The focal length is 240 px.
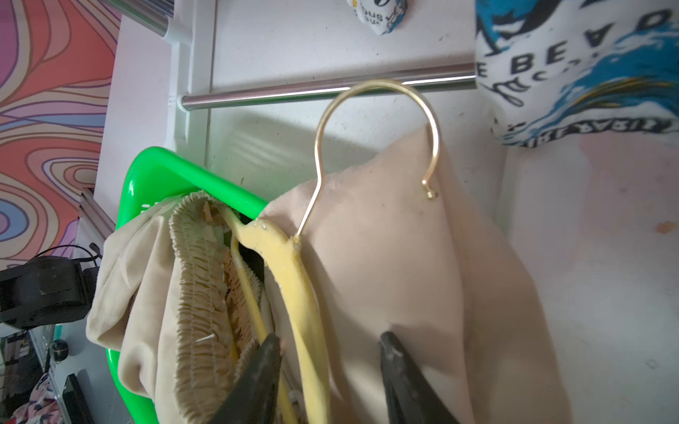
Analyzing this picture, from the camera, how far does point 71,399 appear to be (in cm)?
57.6

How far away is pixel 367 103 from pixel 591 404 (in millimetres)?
261

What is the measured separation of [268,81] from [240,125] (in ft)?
0.209

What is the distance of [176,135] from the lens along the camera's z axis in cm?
31.7

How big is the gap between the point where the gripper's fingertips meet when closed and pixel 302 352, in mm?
14

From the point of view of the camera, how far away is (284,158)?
0.897 ft

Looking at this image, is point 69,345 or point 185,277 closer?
point 185,277

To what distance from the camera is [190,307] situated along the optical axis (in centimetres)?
16.0

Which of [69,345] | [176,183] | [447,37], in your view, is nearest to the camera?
[447,37]

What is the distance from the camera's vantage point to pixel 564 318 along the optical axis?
0.160 metres

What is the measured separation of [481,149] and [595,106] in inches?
3.01

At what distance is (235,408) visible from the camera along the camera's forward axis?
6.0 cm

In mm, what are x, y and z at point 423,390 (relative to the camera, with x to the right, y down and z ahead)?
(27, 46, 66)

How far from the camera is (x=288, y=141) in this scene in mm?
270

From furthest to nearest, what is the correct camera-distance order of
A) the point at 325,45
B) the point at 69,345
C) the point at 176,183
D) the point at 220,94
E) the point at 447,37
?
the point at 69,345, the point at 220,94, the point at 176,183, the point at 325,45, the point at 447,37

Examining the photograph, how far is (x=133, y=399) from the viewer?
245 mm

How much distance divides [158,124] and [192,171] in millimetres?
294

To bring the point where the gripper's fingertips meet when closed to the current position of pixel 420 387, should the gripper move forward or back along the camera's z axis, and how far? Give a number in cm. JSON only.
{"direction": "back", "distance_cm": 2.8}

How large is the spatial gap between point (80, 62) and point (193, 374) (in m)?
0.685

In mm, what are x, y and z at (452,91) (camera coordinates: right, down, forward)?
(100, -90, 190)

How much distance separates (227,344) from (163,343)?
0.127 feet

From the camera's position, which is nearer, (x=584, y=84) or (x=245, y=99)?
(x=584, y=84)

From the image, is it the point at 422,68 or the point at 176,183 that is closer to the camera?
the point at 422,68

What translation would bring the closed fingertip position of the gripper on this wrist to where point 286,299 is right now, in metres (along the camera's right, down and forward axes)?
(-0.021, -0.012, 0.018)

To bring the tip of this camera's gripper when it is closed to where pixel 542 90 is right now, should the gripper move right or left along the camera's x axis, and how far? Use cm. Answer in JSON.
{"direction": "right", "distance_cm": 9.2}

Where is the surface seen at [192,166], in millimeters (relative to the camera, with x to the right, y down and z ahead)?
(-117, -36, 205)

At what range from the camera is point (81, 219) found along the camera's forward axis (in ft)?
1.914
